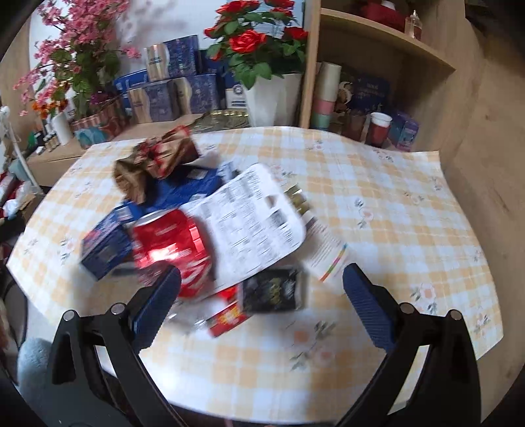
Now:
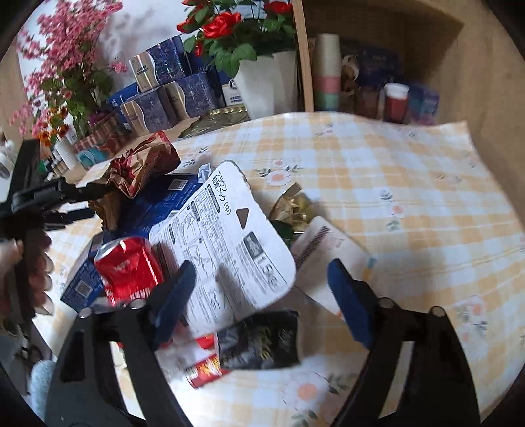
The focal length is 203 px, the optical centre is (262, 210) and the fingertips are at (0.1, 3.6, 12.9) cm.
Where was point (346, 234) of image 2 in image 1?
[328, 225]
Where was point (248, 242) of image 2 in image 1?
[275, 216]
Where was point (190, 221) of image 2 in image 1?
[224, 201]
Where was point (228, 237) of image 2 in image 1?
[258, 213]
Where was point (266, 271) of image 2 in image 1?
[286, 234]
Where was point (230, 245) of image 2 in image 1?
[260, 218]
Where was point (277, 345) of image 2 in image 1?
[283, 293]
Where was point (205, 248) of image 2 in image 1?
[238, 220]
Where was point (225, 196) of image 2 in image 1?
[258, 186]
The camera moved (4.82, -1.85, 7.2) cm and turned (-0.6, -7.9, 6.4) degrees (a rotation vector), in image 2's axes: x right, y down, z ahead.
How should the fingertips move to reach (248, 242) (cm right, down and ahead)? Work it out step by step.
In image 1: (275, 216)
Lens distortion: small
Without the rotation = (275, 216) rotated by (0.6, 7.9, -6.4) degrees = (304, 211)
Shift in x = 304 − 248 = 56 px
Pixels from centre = 304 − 262 = 42 px
Depth = (focal length × move right − pixels from centre × move ahead) / shift = (203 × 4.82 − 42 × 7.2) / 56 = (978.46 − 302.4) / 56 = 676.06 / 56 = 12.1 cm
Right of the camera = (x − centre x) × depth / focal length = (248 − 262) × 12.1 / 203 = -0.8 cm
Down from the camera = (y − centre y) × depth / focal length = (242 − 210) × 12.1 / 203 = 1.9 cm
Offset = (right, down, depth) − fingertips = (-0.8, 1.9, 12.1) − (0.1, 3.6, 12.9) = (-0.9, -1.7, -0.8) cm
Between the fingers? no
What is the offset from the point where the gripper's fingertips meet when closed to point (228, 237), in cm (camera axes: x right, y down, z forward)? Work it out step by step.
In image 1: (258, 213)
Lens distortion: small
Without the rotation = (258, 213) rotated by (0.6, 7.9, -6.4) degrees = (286, 210)
Shift in x = 286 − 228 = 58 px
Pixels from centre = 286 − 262 = 24 px
Depth = (focal length × move right − pixels from centre × move ahead) / shift = (203 × 4.82 − 24 × 7.2) / 58 = (978.46 − 172.8) / 58 = 805.66 / 58 = 13.9 cm
Right of the camera = (x − centre x) × depth / focal length = (228 − 262) × 13.9 / 203 = -2.3 cm
Down from the camera = (y − centre y) × depth / focal length = (237 − 210) × 13.9 / 203 = 1.8 cm
Offset = (right, down, depth) − fingertips = (-2.3, 1.8, 13.9) − (0.1, 3.6, 12.9) = (-2.4, -1.8, 1.0) cm
Between the fingers? maybe
